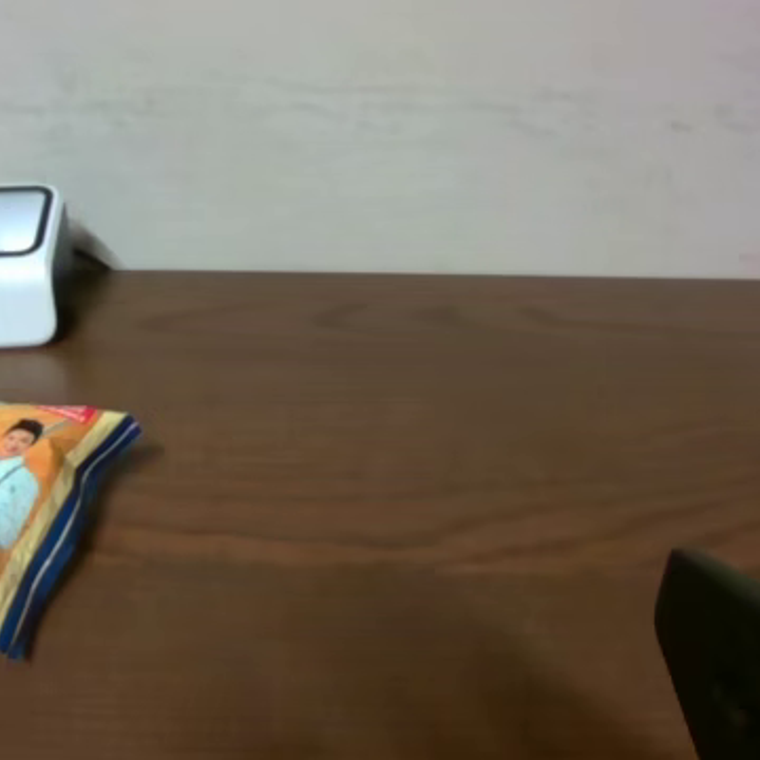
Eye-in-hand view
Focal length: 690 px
### Is the white barcode scanner at (1, 260) sitting left or right of the fingertips?
left

### Is the white barcode scanner at (1, 260) still farther away than 30in along the line the tool tip is pointing? True or false?
False

